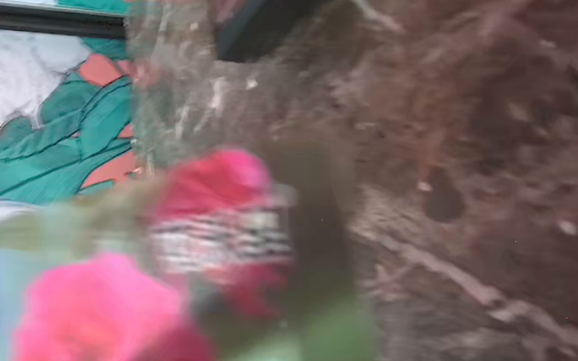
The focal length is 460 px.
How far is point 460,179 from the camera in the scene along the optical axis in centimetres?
14.4

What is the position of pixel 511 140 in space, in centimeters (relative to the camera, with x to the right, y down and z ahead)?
(5.8, -1.0, 12.9)

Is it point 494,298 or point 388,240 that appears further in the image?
point 388,240

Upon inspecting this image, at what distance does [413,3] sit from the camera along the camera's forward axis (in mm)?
159

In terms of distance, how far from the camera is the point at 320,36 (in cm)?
21.0

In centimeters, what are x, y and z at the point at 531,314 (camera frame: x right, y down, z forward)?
(6.2, 3.2, 12.6)

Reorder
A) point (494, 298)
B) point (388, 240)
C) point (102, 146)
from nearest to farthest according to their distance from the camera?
point (494, 298)
point (388, 240)
point (102, 146)

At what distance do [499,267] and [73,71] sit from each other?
0.73m

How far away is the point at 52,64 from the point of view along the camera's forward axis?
69.9cm

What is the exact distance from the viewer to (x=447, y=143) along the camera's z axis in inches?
5.83

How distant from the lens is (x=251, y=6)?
0.21 meters

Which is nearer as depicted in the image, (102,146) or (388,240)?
(388,240)

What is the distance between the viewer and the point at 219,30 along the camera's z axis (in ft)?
0.79

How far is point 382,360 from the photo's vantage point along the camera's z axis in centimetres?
17.8

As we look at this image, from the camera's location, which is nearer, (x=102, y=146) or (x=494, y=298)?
(x=494, y=298)

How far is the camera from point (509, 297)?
5.15 inches

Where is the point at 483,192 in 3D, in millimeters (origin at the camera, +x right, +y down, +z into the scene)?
(54, 3, 138)

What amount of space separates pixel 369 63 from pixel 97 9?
66.0 centimetres

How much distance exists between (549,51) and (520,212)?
0.124ft

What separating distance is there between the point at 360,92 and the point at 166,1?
13.67 inches

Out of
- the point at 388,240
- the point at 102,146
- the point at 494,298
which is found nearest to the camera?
the point at 494,298

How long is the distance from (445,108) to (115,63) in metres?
0.71
